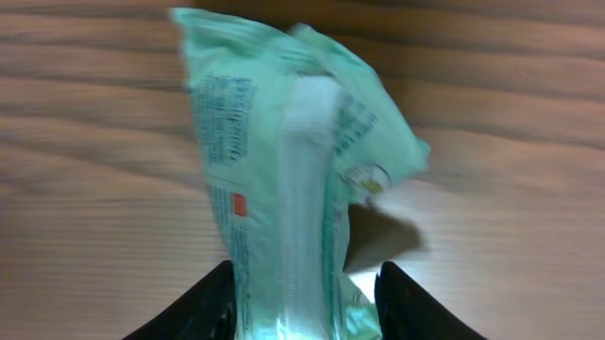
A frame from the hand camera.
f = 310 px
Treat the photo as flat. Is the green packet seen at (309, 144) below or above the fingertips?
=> above
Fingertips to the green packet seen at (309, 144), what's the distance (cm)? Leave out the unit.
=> 4.2
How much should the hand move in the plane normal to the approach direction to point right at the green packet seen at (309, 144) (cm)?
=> 0.2 to the right, 4.1 up
